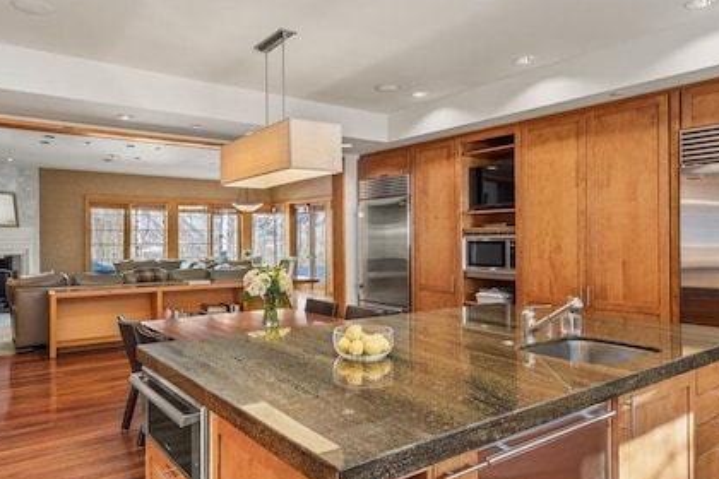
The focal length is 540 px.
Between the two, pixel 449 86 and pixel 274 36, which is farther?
pixel 449 86

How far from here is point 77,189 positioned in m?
10.4

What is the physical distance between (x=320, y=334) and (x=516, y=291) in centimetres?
276

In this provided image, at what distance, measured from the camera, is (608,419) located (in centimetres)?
171

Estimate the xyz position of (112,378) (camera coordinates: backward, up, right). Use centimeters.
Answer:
(-502, -132, -235)

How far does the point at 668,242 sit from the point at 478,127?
1.87m

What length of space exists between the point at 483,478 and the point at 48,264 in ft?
35.1

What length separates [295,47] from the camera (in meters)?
3.58

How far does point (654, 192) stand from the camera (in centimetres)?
381

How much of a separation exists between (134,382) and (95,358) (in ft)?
14.7

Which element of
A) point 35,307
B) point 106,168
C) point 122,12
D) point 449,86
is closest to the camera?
point 122,12

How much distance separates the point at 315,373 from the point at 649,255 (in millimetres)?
3017

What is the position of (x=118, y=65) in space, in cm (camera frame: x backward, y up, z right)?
(-388, 127, -176)

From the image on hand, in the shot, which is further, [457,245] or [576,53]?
[457,245]

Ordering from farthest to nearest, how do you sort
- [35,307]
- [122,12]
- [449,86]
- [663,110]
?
[35,307] → [449,86] → [663,110] → [122,12]

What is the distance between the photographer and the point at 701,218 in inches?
141

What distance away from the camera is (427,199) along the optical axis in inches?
217

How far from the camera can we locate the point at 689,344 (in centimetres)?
224

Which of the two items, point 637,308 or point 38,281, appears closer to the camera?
point 637,308

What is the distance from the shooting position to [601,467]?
5.63 feet

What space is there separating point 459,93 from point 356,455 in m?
4.19

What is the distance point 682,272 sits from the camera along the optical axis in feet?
12.0

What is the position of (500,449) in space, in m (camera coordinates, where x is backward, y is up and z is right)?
(-1.38, -0.54, 0.36)
